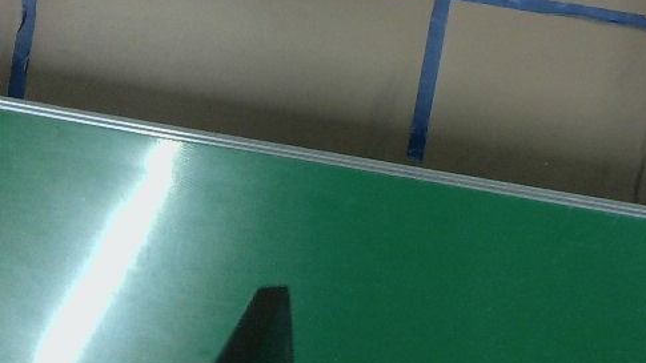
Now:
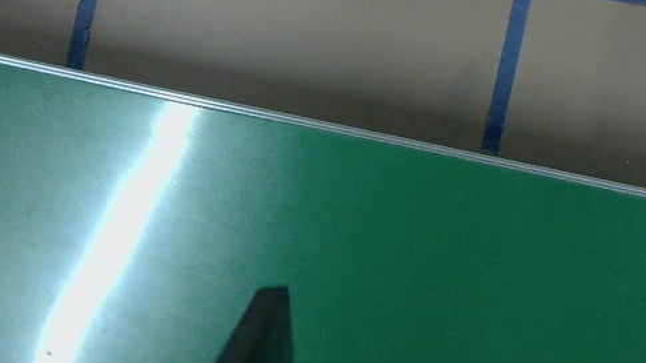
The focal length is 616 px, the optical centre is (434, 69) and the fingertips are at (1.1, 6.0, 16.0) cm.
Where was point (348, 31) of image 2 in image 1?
[275, 49]
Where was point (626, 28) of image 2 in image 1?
[540, 37]
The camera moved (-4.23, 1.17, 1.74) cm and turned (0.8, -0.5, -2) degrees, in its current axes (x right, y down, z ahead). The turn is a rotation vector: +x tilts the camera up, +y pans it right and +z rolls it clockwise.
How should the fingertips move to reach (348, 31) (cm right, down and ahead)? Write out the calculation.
Same point in image 1: (275, 49)
Lens distortion: small
With the camera's turn undone = (275, 49) rotated by (-0.8, 0.5, 2) degrees = (281, 52)
Disparity in x = 281 - 348 = -67 px
Pixels from centre = 281 - 434 = -153 px
Depth = (focal length × move right - pixels from centre × move ahead) / disparity = (616 × (-4.23) - (-153) × 1.74) / (-67) = (-2605.68 - (-266.22)) / (-67) = -2339.46 / (-67) = 34.9 cm
Right of the camera = (x - centre x) × depth / focal length = (348 - 434) × 34.9 / 616 = -4.9 cm
Down from the camera = (y - centre y) × depth / focal length = (31 - 69) × 34.9 / 616 = -2.2 cm
From the fingertips = (right, down, depth) - fingertips = (-4.9, -2.2, 34.9) - (1.1, 6.0, 16.0) = (-6.0, -8.2, 18.9) cm
Would closing now pinch that exact spot? no
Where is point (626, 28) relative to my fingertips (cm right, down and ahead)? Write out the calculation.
Same point in image 1: (540, 37)
Lens distortion: small
With the camera's turn undone = (540, 37) rotated by (-0.8, 0.5, 2) degrees = (546, 49)
Disparity in x = 546 - 626 = -80 px
Pixels from centre = 546 - 434 = 112 px
Depth = (focal length × move right - pixels from centre × move ahead) / disparity = (616 × (-4.23) - 112 × 1.74) / (-80) = (-2605.68 - 194.88) / (-80) = -2800.56 / (-80) = 35.0 cm
Right of the camera = (x - centre x) × depth / focal length = (626 - 434) × 35.0 / 616 = 10.9 cm
Down from the camera = (y - centre y) × depth / focal length = (28 - 69) × 35.0 / 616 = -2.3 cm
From the fingertips = (right, down, depth) - fingertips = (10.9, -2.3, 35.0) - (1.1, 6.0, 16.0) = (9.8, -8.3, 19.0) cm
Would closing now pinch that exact spot? no
